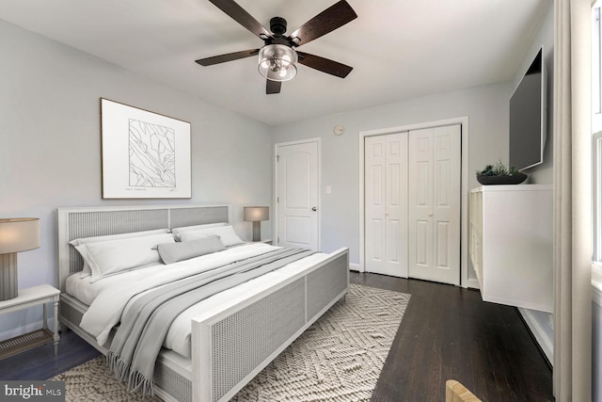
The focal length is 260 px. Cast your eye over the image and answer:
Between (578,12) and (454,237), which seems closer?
(578,12)

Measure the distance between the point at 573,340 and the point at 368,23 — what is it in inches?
90.9

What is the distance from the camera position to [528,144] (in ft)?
7.30

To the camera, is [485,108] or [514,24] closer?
[514,24]

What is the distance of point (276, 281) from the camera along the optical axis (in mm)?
1795

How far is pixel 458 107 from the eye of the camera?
3.35m

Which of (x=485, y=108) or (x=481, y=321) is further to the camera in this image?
(x=485, y=108)

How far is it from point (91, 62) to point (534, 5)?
3738 mm

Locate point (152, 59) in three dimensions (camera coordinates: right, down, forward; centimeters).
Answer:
(-147, -140, 262)

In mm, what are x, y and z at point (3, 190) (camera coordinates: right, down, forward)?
(-2329, -81, 2062)

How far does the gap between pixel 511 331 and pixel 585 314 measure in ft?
4.42

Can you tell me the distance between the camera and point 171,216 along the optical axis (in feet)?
10.4

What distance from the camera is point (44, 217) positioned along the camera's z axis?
228 centimetres

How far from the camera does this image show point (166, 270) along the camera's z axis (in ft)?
7.15

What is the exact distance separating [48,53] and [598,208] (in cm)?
405

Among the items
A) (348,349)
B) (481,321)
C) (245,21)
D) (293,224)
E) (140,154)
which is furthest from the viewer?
(293,224)

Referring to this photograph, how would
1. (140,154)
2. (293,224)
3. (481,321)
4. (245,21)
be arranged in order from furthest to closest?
(293,224) → (140,154) → (481,321) → (245,21)

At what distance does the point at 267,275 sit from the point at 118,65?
2.66 meters

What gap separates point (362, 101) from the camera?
3.71 metres

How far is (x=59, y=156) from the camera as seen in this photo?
2373mm

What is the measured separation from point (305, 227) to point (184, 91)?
8.97 feet

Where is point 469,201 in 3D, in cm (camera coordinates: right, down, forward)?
(202, 0, 316)

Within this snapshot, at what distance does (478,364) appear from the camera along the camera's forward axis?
1.84 meters
